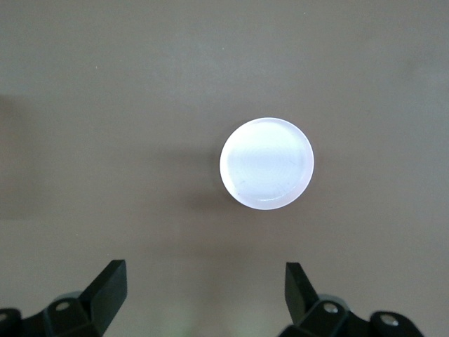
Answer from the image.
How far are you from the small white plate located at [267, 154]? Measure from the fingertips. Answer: 40.2 cm.
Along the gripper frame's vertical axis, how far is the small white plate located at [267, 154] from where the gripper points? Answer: Up by 4.5 cm.
